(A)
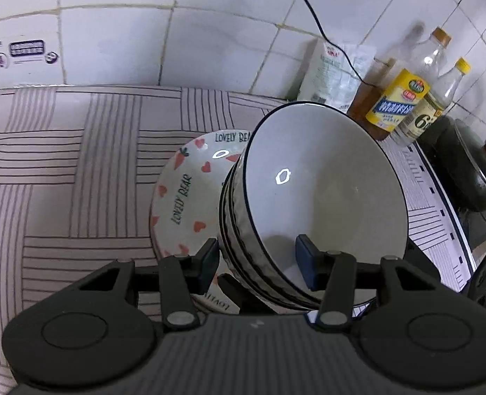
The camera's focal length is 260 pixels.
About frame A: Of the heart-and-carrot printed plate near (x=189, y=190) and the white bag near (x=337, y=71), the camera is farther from the white bag.
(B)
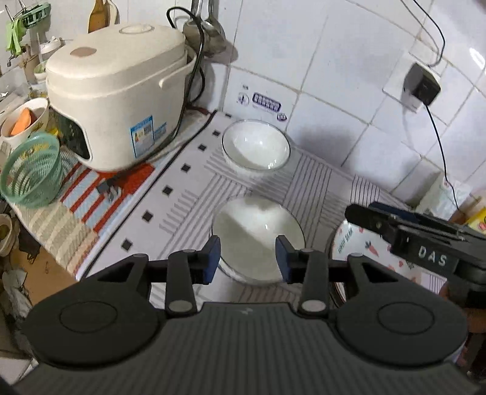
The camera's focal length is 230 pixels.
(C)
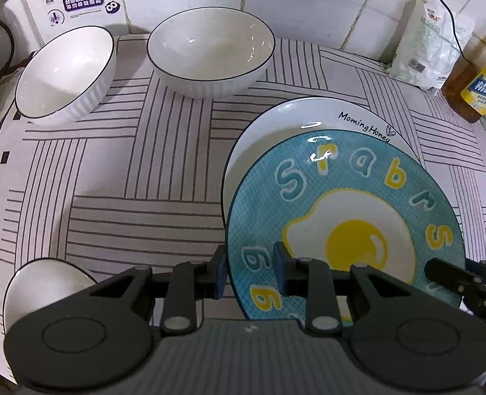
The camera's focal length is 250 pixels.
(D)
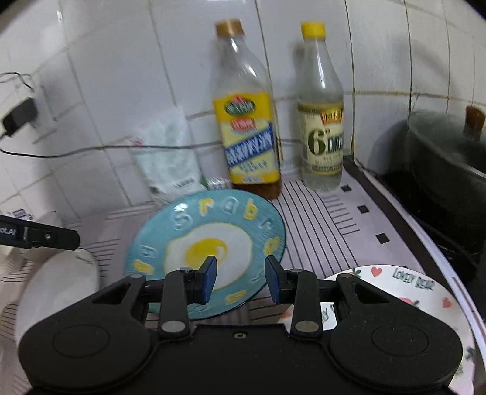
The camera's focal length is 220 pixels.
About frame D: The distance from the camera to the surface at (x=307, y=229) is 28.5 cm.
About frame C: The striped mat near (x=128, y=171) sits 20.9 cm from the camera.
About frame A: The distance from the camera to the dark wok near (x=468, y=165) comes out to 44.6 cm.
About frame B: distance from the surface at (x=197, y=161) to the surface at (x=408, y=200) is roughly 50.6 cm
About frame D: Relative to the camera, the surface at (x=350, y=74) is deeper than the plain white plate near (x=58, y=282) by 5.4 cm.
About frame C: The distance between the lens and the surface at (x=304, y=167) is 19.1 cm.
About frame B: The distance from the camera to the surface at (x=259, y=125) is 41.5 cm.
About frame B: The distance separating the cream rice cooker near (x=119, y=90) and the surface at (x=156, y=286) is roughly 26.5 cm.
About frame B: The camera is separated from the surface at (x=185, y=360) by 4.0 cm.
